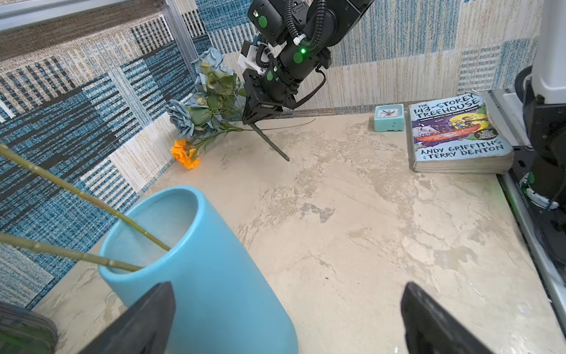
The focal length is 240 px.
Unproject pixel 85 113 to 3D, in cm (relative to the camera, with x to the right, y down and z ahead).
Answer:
(-42.5, -13.0, 52.0)

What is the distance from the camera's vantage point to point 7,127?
1.372 ft

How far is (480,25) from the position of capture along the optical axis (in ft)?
1.53

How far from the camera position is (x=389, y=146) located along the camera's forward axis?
0.49 m

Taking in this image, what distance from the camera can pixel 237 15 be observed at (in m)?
0.62

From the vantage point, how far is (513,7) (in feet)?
1.42

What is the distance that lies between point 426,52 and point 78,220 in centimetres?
83.0

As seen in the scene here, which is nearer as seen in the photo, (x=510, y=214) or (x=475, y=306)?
(x=475, y=306)

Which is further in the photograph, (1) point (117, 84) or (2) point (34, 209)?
(1) point (117, 84)

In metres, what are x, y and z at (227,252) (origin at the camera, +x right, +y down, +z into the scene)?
(-0.038, 0.047, 0.173)

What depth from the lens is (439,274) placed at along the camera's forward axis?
0.30 meters

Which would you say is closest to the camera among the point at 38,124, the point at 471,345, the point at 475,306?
the point at 471,345

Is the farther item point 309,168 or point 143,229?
point 309,168

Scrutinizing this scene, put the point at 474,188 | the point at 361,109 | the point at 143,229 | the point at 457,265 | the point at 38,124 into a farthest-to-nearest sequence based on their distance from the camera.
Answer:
1. the point at 361,109
2. the point at 38,124
3. the point at 474,188
4. the point at 457,265
5. the point at 143,229

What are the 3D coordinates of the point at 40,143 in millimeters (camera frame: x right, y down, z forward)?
(-457, -60, 460)

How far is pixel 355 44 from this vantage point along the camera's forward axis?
568 millimetres

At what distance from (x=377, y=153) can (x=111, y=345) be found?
487mm

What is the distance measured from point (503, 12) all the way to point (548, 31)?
1.100 ft

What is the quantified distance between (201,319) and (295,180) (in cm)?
34.8

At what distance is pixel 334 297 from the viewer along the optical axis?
316 mm

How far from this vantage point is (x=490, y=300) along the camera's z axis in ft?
0.89

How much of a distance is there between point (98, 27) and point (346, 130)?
0.60 metres

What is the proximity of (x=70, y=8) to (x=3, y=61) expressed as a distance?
0.454 ft
